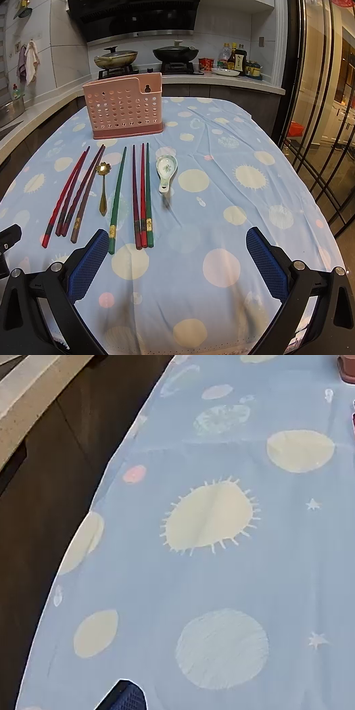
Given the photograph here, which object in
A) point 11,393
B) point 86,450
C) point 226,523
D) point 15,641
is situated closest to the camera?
point 226,523

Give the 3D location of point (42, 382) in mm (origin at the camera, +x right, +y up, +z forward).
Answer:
(-179, 182, 480)

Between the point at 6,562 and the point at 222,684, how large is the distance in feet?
1.016

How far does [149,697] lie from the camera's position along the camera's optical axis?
20.5 cm

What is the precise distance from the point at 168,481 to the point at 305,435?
11.1cm

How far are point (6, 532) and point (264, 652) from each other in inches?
12.94

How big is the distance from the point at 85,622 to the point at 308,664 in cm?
14.0

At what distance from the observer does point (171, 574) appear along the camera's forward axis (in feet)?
0.837

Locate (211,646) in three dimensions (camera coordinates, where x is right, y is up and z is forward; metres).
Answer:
(0.017, -0.059, 0.212)

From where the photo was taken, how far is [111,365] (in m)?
0.661

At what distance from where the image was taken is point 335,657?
0.182 meters

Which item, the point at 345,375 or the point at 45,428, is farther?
the point at 45,428

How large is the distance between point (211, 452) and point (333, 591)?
0.162 meters

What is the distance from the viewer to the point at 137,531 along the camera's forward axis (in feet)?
0.964

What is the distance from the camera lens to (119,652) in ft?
0.756

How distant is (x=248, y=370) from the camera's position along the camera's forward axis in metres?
0.415

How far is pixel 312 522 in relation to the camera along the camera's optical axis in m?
0.244

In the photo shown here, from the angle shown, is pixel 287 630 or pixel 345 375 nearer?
pixel 287 630

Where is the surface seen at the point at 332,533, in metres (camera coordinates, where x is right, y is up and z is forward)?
(0.091, 0.000, 0.233)

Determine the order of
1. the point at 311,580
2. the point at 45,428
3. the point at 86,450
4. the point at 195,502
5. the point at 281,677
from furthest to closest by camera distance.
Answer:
1. the point at 86,450
2. the point at 45,428
3. the point at 195,502
4. the point at 311,580
5. the point at 281,677

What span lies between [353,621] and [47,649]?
0.613 feet

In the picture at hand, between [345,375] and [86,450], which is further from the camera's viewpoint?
[86,450]

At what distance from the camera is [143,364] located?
0.779 m
